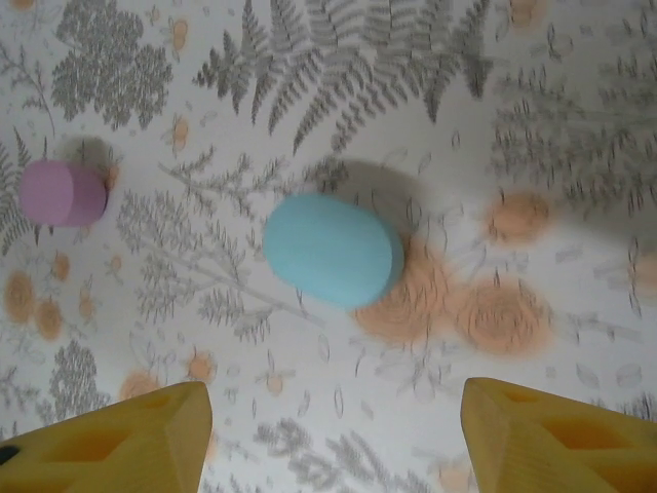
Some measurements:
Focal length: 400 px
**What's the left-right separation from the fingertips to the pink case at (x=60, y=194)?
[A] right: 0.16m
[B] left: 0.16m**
B

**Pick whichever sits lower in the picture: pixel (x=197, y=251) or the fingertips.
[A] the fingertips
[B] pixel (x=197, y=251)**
A

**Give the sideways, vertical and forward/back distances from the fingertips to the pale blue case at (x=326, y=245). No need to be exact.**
Left: 0.00m, up: 0.00m and forward: 0.07m.

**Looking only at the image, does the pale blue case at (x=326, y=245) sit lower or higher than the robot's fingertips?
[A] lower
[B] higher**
B

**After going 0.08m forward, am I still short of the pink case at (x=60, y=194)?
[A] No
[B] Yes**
B

